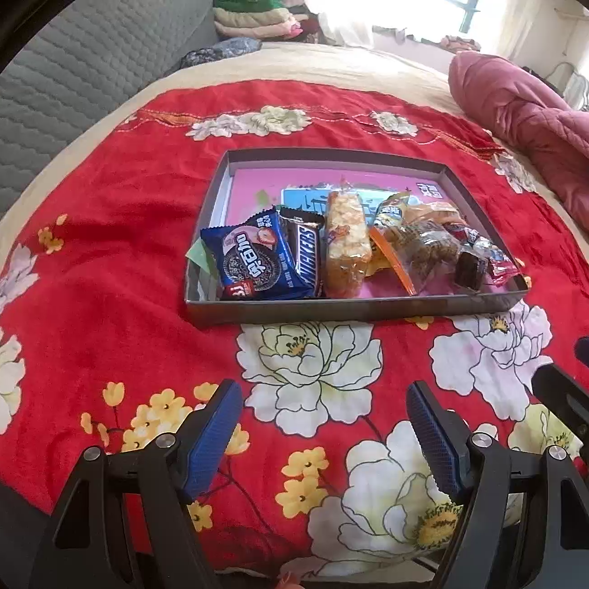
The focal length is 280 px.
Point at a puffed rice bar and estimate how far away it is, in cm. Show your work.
Pixel: (346, 247)
Edge pixels: (326, 242), (371, 243)
Size in the image = sqrt((371 - 326)**2 + (243 - 242)**2) = 45 px
True size ~ 3.2 cm
Depth = focal length * true size / size in the image = 280 * 3.2 / 45 = 19.9 cm
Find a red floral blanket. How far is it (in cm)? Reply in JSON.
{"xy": [106, 190], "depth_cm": 24.0}
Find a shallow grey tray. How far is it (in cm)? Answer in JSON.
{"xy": [355, 311], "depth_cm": 20.1}
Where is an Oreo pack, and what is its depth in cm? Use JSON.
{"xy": [253, 261], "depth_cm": 18.7}
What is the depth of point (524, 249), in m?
0.320
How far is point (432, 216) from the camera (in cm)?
26.8
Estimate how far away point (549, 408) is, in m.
0.096
